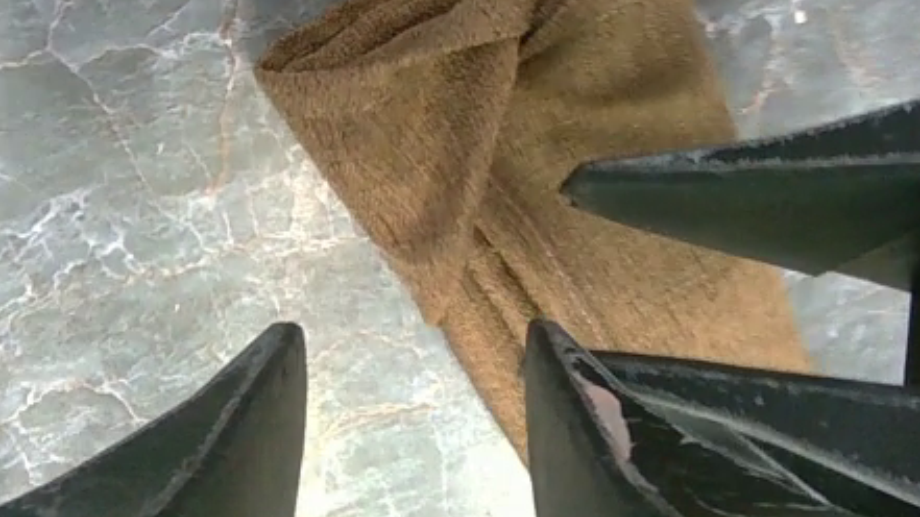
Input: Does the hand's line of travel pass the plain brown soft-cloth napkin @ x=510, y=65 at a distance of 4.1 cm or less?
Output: yep
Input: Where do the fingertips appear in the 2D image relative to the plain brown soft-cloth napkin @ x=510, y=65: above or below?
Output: below
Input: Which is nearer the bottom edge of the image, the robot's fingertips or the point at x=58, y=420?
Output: the point at x=58, y=420
